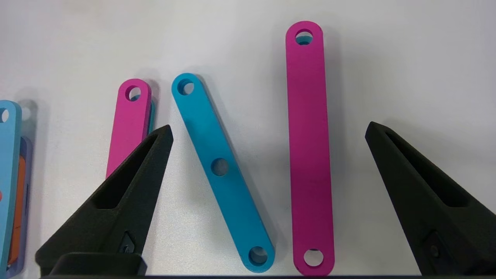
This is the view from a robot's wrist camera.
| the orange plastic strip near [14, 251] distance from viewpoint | 15.2 centimeters. |
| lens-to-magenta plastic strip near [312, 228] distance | 12.2 centimeters. |
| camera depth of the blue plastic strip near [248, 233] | 13.1 centimeters. |
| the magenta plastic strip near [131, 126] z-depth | 14.3 centimeters. |
